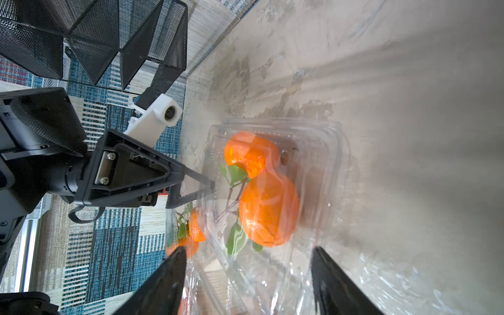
[INFO] gripper lateral delta to the box located at [321, 169]: right by 68 mm
[INFO] TCP approach distance the box located at [321, 169]: 85 mm
